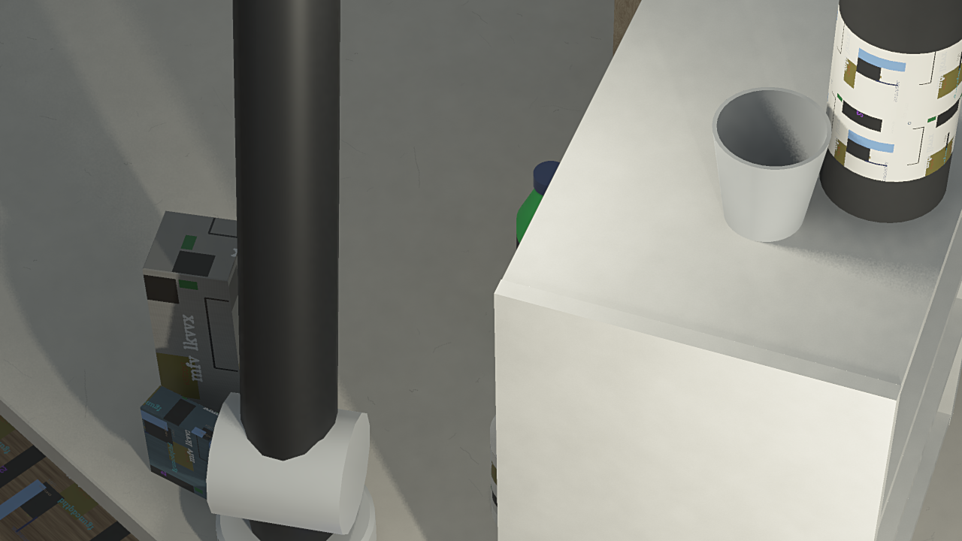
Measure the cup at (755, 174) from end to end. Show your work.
True size ≈ 10.3 cm
Endpoints: (736, 233), (785, 88)
Apparent size = √((785 - 736)² + (233 - 88)²) = 153 px
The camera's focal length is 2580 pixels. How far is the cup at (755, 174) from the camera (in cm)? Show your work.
Depth = focal length × true size / apparent size = 2580 × 10.3 / 153 = 173.7 cm
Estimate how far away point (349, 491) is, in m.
2.040
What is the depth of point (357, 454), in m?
2.048
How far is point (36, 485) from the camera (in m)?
3.363
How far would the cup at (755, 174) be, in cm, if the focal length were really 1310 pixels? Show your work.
Depth = focal length × true size / apparent size = 1310 × 10.3 / 153 = 88.2 cm
